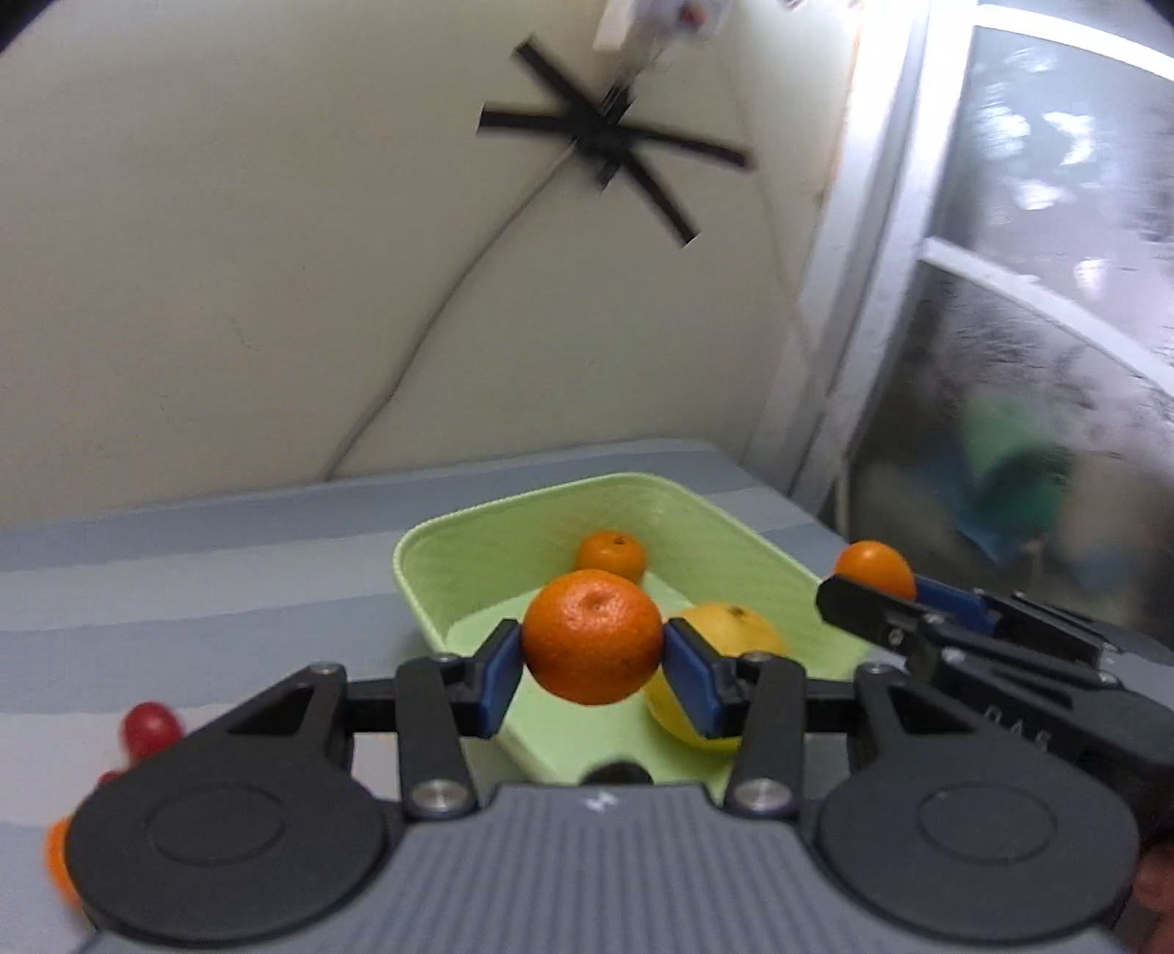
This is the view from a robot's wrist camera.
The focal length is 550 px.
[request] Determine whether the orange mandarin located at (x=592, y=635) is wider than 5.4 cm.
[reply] No.
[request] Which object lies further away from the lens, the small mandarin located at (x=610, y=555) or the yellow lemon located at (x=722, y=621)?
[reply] The small mandarin.
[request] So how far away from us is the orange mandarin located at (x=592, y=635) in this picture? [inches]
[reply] Roughly 5 in.
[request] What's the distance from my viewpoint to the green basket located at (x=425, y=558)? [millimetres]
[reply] Roughly 241 mm.
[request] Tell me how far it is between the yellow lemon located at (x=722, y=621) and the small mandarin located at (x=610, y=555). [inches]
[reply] Roughly 3 in.
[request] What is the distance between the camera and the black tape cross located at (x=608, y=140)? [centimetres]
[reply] Roughly 32 cm.
